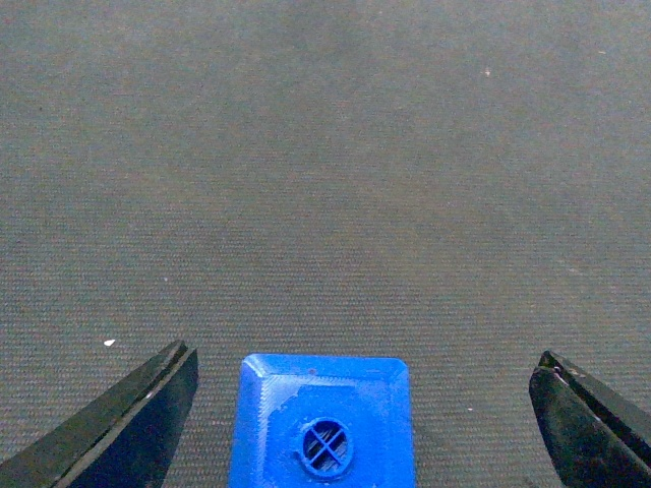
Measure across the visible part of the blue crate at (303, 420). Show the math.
Actual span: about 4.4 cm
Edge pixels: (236, 420), (410, 420)
Span in the image = 410 - 236 = 174 px
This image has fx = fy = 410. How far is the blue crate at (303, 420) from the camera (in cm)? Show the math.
Distance = focal length * actual span / span in the image = 410 * 4.4 / 174 = 10.4 cm
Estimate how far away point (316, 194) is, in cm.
21.8
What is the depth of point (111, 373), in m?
0.166
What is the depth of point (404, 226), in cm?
21.2
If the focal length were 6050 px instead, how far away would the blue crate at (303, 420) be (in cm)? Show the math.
Distance = focal length * actual span / span in the image = 6050 * 4.4 / 174 = 153.0 cm
